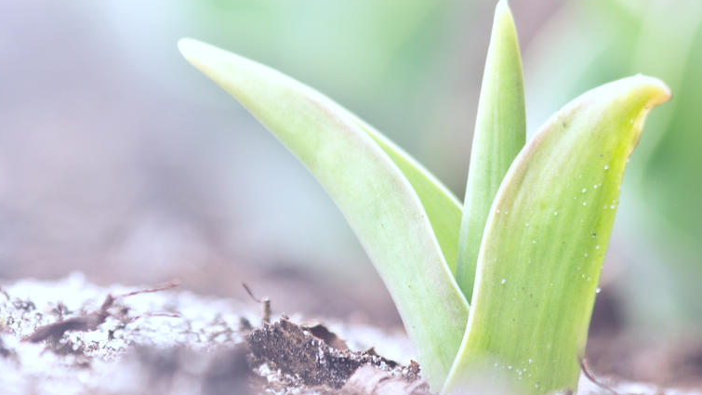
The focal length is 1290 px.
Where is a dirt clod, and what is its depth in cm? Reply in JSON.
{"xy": [311, 354], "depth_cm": 16.9}
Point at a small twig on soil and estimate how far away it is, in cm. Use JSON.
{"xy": [88, 319], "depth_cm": 16.8}
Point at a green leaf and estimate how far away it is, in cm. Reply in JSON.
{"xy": [357, 196], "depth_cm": 16.4}
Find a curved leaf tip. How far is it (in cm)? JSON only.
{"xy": [552, 243], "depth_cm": 15.9}
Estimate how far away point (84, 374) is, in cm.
15.7
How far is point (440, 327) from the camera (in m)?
0.164
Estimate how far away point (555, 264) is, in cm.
16.0
